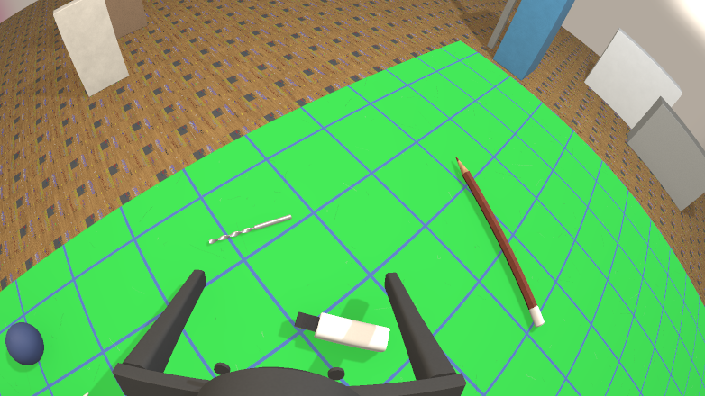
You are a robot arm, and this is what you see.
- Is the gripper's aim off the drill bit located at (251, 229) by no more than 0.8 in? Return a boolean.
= false
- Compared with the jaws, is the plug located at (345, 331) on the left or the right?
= right
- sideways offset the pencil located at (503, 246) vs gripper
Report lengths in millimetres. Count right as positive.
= 147
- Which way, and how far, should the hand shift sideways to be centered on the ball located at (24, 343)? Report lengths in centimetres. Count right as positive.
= -16.0
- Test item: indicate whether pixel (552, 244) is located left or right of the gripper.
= right
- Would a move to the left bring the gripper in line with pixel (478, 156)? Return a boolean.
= false
